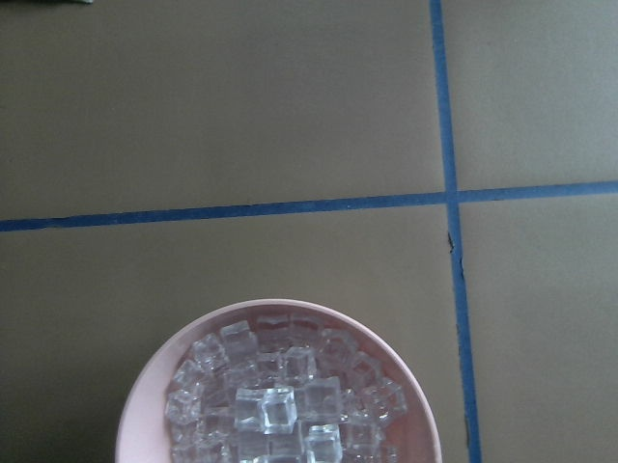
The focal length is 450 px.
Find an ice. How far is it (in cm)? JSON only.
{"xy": [323, 443], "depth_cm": 31.3}
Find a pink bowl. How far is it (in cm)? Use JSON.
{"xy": [142, 443], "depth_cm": 30.5}
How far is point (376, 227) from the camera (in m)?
0.380
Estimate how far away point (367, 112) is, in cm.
38.6
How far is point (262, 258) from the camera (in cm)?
38.2
